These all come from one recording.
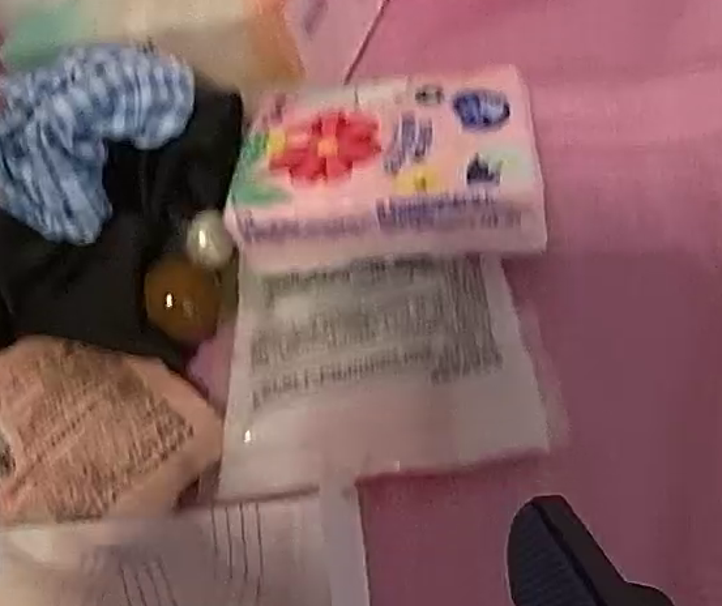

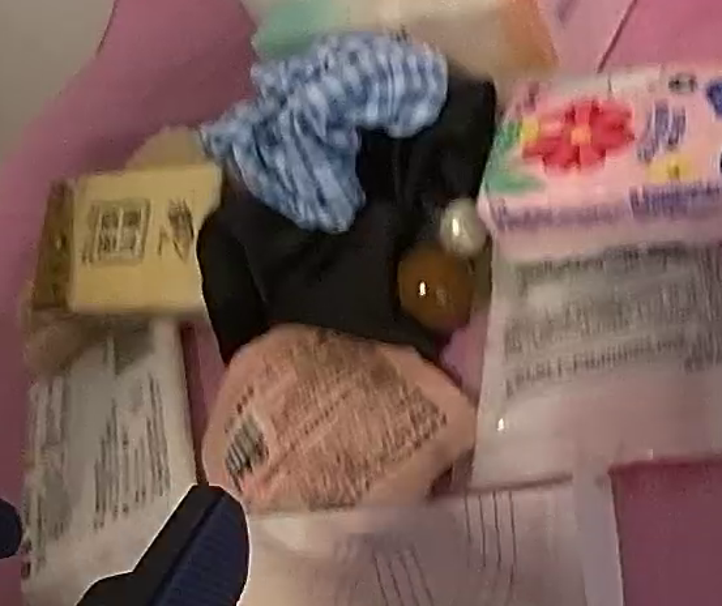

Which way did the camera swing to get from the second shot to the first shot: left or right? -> Right.
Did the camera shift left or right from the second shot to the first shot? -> Right.
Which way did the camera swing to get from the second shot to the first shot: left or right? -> Right.
